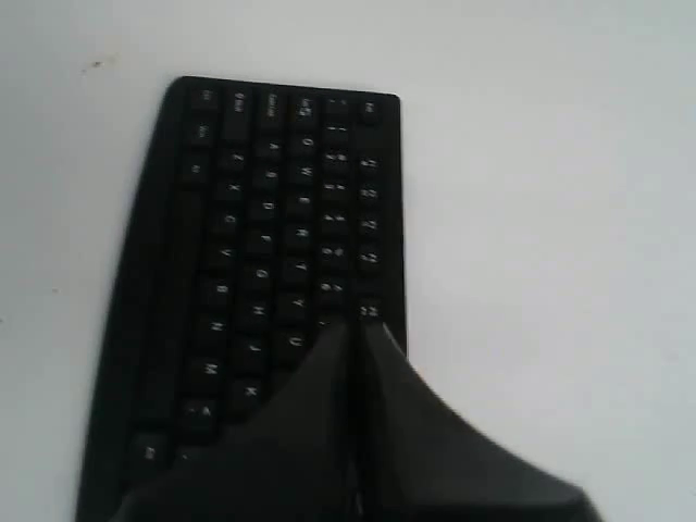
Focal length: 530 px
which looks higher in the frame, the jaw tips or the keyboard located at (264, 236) the keyboard located at (264, 236)
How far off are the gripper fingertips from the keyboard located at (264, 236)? approximately 167mm
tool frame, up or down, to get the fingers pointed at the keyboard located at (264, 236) down
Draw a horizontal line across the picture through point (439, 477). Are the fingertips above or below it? above
